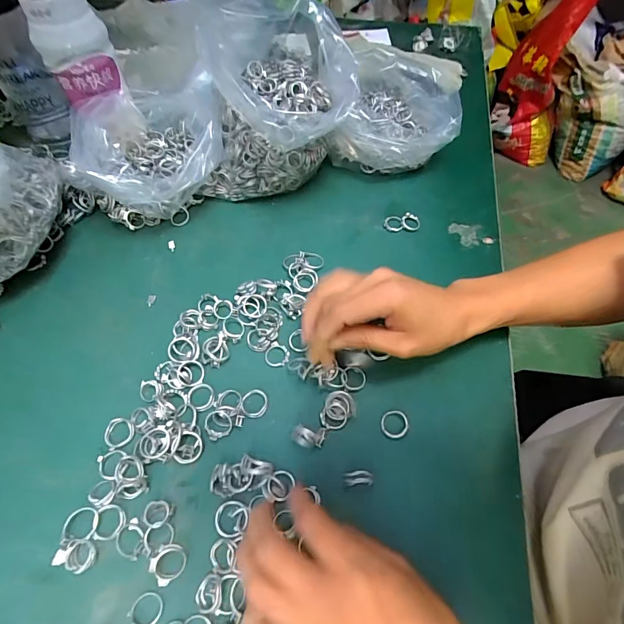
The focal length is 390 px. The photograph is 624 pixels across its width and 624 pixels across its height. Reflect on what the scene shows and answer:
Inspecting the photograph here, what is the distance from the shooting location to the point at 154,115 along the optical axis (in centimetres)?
41.4

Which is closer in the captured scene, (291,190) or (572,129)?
(291,190)

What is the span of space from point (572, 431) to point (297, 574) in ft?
0.873

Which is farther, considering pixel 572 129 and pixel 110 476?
pixel 572 129

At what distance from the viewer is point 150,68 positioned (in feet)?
1.620

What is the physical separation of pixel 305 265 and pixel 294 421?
0.150m

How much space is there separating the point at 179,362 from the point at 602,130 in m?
1.792

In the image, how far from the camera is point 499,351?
0.336 meters

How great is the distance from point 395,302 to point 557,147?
5.762ft

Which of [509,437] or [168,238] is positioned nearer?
[509,437]

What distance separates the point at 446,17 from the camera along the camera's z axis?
124.3cm

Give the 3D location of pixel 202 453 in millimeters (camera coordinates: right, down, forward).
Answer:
(-81, 106, 294)

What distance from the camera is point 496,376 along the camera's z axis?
0.324 meters

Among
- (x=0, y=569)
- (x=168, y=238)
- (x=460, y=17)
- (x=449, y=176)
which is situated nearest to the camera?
(x=0, y=569)

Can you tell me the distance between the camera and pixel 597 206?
143.8 centimetres

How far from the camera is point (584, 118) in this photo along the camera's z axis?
1.428m

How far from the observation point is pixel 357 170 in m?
0.456

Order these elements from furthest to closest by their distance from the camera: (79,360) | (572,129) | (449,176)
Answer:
(572,129)
(449,176)
(79,360)

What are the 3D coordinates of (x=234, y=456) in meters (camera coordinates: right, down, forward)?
(-0.058, 0.108, 0.294)

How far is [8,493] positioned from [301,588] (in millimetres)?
233

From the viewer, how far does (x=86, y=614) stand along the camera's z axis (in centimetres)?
24.9

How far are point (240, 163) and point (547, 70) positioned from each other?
1.430 m

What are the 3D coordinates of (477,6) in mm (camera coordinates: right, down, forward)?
(544, -1001, 1233)
